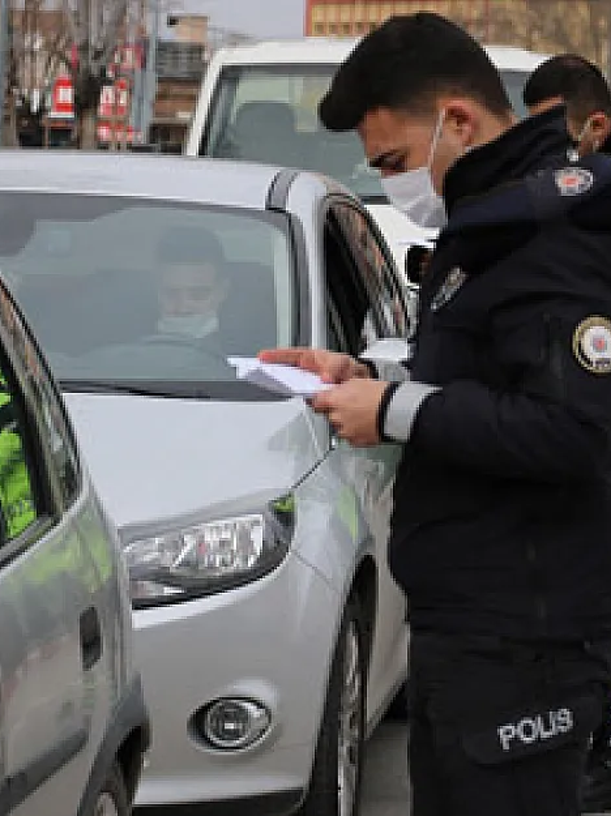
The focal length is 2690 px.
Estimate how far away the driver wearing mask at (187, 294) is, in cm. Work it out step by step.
Endpoints: (192, 227), (191, 340)
Actual size ≈ 31.0 cm
Apparent size = √((192 − 191)² + (340 − 227)²) = 113 px
Distance from the camera = focal length × actual size / apparent size = 2690 × 31.0 / 113 = 738.0 cm
